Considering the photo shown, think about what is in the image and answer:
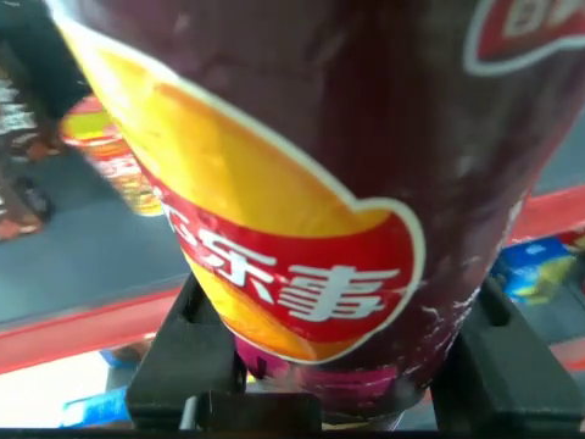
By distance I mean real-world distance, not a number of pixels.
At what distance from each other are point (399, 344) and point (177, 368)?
0.041 metres

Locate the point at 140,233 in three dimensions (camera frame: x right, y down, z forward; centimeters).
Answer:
(-13.9, 1.3, 36.7)

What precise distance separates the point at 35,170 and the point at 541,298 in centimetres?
78.9

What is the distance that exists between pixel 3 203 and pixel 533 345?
448mm

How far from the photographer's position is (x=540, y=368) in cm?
7.1

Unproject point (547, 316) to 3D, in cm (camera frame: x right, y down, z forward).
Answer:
(43.9, 16.6, 66.8)

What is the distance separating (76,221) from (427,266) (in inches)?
16.23

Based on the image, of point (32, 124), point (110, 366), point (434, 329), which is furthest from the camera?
point (110, 366)

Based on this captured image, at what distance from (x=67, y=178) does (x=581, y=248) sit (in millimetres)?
797

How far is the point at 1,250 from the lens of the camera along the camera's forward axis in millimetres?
374

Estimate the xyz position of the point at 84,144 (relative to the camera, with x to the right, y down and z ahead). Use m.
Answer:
(-0.169, -0.061, 0.325)

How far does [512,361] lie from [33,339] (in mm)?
361

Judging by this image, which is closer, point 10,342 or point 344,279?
point 344,279

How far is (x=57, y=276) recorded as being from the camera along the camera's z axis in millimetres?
341

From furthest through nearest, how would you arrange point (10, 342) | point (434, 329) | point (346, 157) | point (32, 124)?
point (32, 124) → point (10, 342) → point (434, 329) → point (346, 157)

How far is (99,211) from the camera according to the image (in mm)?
400

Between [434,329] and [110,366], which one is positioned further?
[110,366]

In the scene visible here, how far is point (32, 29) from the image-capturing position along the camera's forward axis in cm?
42.9

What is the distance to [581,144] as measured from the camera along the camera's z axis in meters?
0.369

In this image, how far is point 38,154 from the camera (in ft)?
1.638

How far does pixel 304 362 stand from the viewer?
6.9 cm

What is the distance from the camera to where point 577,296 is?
0.676 metres
